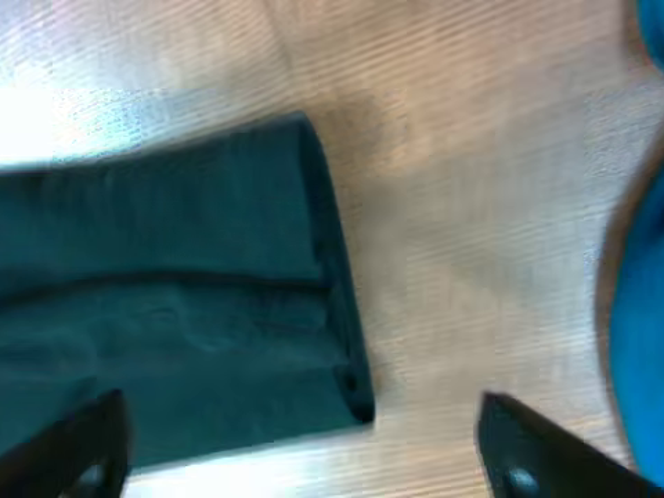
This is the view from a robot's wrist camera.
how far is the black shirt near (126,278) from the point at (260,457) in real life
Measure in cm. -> 10.0 centimeters
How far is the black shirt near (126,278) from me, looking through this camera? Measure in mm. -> 175 millimeters
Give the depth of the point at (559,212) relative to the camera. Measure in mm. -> 154 millimeters
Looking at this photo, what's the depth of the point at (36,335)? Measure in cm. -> 18.5 centimeters
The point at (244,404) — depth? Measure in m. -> 0.189 meters
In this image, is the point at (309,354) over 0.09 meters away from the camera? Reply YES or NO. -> YES
